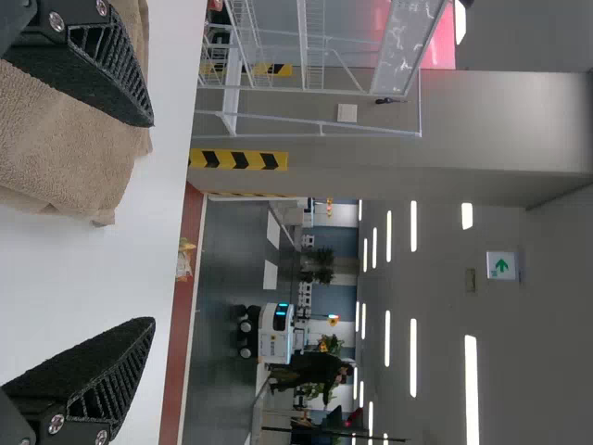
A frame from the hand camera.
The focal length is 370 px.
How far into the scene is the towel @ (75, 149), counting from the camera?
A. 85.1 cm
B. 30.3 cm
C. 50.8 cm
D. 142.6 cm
B
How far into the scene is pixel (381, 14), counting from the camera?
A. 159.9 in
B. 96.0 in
B
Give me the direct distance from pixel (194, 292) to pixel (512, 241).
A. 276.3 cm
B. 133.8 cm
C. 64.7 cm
A
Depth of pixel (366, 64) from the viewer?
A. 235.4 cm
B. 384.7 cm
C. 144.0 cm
A
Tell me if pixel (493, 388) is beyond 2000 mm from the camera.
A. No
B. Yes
B
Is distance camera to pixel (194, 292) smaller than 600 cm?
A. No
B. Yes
B
